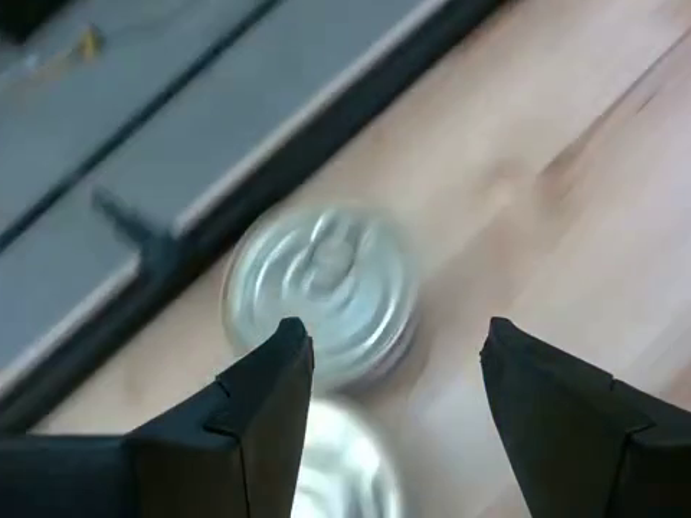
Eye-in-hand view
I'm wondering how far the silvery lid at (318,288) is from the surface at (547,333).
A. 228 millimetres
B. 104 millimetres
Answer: B
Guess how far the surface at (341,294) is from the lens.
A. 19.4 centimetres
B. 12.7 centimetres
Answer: A
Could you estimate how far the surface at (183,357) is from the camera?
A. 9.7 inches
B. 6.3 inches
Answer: A
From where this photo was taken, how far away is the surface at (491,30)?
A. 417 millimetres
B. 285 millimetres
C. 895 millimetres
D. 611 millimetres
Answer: B
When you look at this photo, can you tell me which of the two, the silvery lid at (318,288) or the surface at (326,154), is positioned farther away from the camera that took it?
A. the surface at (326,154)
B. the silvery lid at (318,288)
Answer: A
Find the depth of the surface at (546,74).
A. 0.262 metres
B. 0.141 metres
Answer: A
